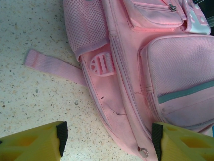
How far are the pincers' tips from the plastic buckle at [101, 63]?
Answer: 102 mm.
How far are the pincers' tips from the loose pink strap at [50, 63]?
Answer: 151 mm.
